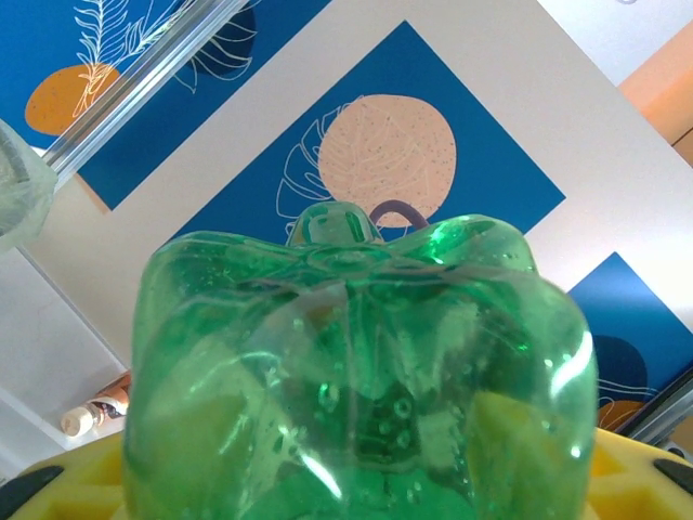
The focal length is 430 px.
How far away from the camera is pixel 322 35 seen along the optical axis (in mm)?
737

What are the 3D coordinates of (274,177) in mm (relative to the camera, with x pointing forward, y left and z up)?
(755, 129, 146)

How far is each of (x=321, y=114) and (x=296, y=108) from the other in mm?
45

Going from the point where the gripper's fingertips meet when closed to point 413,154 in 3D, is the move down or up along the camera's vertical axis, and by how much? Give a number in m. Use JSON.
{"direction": "up", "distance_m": 0.217}

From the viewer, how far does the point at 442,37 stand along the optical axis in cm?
72.3

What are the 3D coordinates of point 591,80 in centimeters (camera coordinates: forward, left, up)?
(71.2, -41.3, 30.2)

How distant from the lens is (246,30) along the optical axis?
0.742 meters

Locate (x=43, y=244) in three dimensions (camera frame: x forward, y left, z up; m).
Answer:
(0.783, 0.564, 0.028)

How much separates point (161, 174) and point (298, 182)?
249 millimetres

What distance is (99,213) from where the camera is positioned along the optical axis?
2.542 feet

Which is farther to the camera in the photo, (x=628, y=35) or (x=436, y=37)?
(x=628, y=35)

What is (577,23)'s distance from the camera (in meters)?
1.020

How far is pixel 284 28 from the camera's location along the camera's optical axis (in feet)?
2.424

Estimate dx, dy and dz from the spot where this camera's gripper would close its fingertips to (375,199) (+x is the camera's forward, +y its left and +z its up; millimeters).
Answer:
(654, -48, 139)

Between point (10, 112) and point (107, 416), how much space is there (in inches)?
18.40

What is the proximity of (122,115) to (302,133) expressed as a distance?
1.060ft

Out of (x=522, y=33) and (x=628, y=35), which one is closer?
(x=522, y=33)

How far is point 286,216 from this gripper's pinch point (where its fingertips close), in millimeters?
682

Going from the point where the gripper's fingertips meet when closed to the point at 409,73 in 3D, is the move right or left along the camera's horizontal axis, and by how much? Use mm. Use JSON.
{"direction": "right", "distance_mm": 107}

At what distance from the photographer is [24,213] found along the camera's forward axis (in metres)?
0.281

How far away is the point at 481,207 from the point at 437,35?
0.304m

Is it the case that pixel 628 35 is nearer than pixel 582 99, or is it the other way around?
pixel 582 99

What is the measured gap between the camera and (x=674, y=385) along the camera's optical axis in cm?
71.1

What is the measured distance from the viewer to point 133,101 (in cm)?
74.6

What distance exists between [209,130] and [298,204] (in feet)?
0.680
